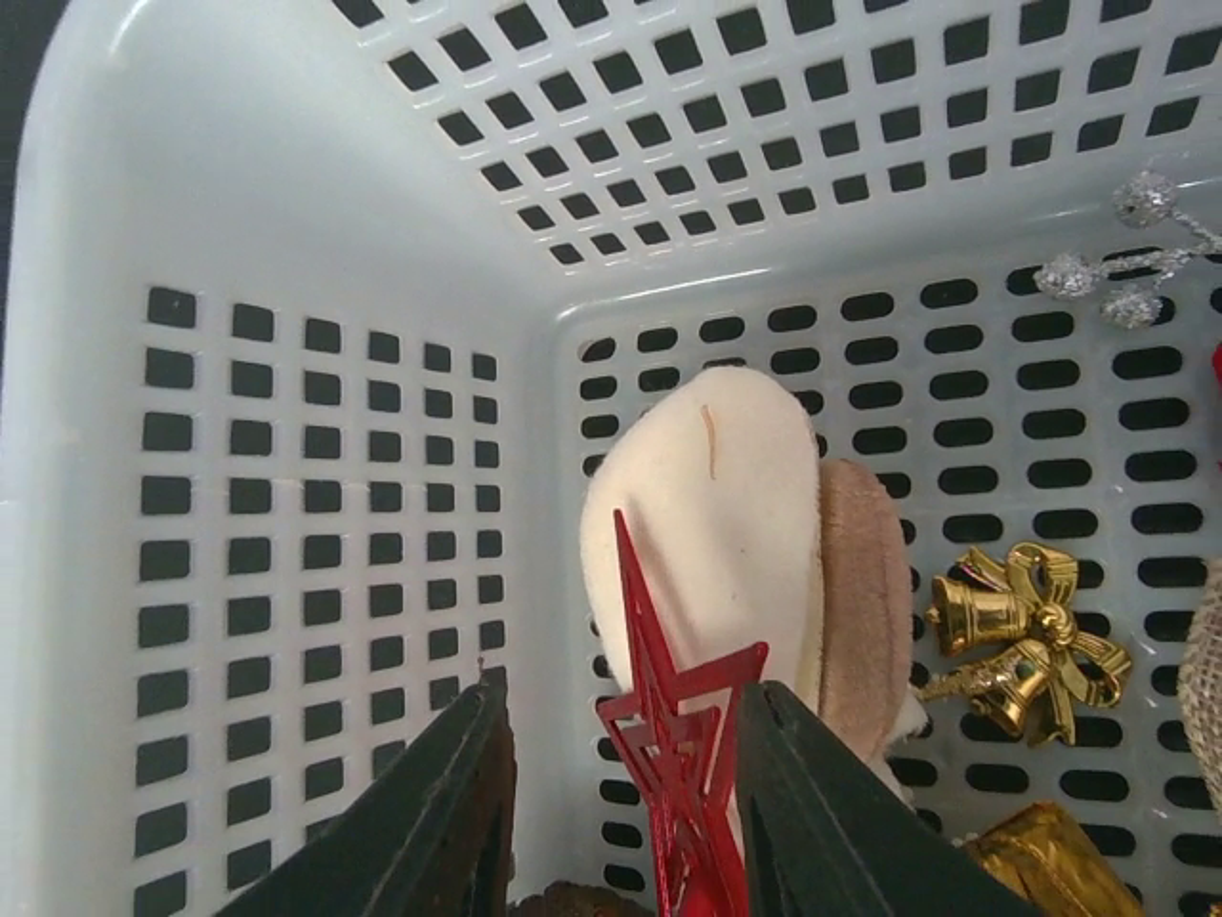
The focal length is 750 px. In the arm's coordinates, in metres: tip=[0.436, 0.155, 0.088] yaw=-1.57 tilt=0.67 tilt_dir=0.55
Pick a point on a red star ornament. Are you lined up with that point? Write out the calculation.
Red star ornament: at (688, 784)
Where the gripper would land if lowered vertically: (690, 683)
Error right in the picture ≈ 0.000 m
Error up in the picture ≈ -0.016 m
Picture right, in the arm's axes = (cos(yaw), sin(yaw)) = (cos(-1.57), sin(-1.57)) = (0.001, -1.000)
Picture up, in the arm's axes = (-sin(yaw), cos(yaw)) = (1.000, 0.001)
Move = error right × picture right + error up × picture up = 0.000 × (0.001, -1.000) + (-0.016) × (1.000, 0.001) = (-0.016, 0.000) m
Goal = tip + move = (0.436, 0.155) + (-0.016, 0.000) = (0.420, 0.155) m
Length of the move = √((-0.016)² + 0.000²) = 0.016 m
Lined up (within 0.02 m)? 0.016 < 0.02, so yes
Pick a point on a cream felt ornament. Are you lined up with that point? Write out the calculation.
Cream felt ornament: at (718, 497)
Where the gripper would land if lowered vertically: (690, 683)
Error right in the picture ≈ 0.006 m
Error up in the picture ≈ 0.029 m
Picture right, in the arm's axes = (cos(yaw), sin(yaw)) = (cos(-1.57), sin(-1.57)) = (0.001, -1.000)
Picture up, in the arm's axes = (-sin(yaw), cos(yaw)) = (1.000, 0.001)
Move = error right × picture right + error up × picture up = 0.006 × (0.001, -1.000) + 0.029 × (1.000, 0.001) = (0.029, -0.006) m
Goal = tip + move = (0.436, 0.155) + (0.029, -0.006) = (0.465, 0.149) m
Length of the move = √(0.029² + (-0.006)²) = 0.030 m
Lined up (within 0.02 m)? 0.030 ≥ 0.02, so no
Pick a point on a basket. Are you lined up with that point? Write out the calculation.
Basket: at (249, 289)
Where the gripper would land if lowered vertically: (690, 683)
Error right in the picture ≈ -0.072 m
Error up in the picture ≈ 0.067 m
Picture right, in the arm's axes = (cos(yaw), sin(yaw)) = (cos(-1.57), sin(-1.57)) = (0.001, -1.000)
Picture up, in the arm's axes = (-sin(yaw), cos(yaw)) = (1.000, 0.001)
Move = error right × picture right + error up × picture up = -0.072 × (0.001, -1.000) + 0.067 × (1.000, 0.001) = (0.067, 0.072) m
Goal = tip + move = (0.436, 0.155) + (0.067, 0.072) = (0.503, 0.227) m
Length of the move = √(0.067² + 0.072²) = 0.098 m
Lined up (within 0.02 m)? 0.098 ≥ 0.02, so no
